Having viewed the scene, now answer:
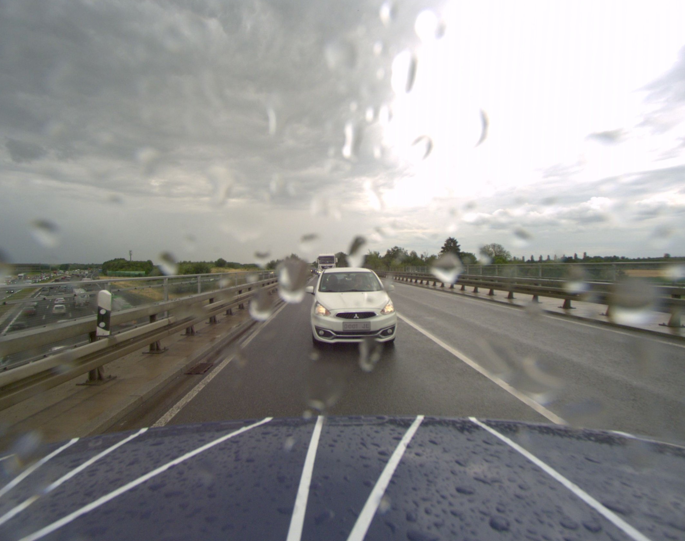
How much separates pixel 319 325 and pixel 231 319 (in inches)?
173

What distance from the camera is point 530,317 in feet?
29.2

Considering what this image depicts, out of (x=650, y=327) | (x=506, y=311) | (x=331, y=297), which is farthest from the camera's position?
(x=506, y=311)

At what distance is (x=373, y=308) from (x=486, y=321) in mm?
4361

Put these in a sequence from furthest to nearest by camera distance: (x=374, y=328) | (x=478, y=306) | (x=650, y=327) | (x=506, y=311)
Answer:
(x=478, y=306), (x=506, y=311), (x=650, y=327), (x=374, y=328)

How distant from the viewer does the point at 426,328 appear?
7.54 m

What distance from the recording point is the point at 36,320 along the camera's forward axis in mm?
3776

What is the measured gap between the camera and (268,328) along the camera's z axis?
7883 millimetres

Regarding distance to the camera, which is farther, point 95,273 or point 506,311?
point 506,311

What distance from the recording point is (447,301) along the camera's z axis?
12.9 m

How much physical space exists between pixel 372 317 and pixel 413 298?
28.7 feet

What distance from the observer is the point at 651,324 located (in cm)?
762

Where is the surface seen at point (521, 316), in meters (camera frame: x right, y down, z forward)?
(5.26, 1.37, 9.18)

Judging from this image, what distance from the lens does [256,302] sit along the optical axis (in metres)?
12.7

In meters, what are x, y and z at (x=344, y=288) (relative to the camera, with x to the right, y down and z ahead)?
(0.02, 0.51, 8.51)

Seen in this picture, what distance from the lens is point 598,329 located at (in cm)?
739

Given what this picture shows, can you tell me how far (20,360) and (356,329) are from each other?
4.34 metres

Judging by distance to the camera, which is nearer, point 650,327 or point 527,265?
point 650,327

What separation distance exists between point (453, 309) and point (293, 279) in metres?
16.2

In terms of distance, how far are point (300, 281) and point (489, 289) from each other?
66.2ft

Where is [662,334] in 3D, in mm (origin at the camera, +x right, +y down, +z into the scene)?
(6399, 1288, 6438)

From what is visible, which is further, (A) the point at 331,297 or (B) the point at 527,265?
(B) the point at 527,265

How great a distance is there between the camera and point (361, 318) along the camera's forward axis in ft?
18.0
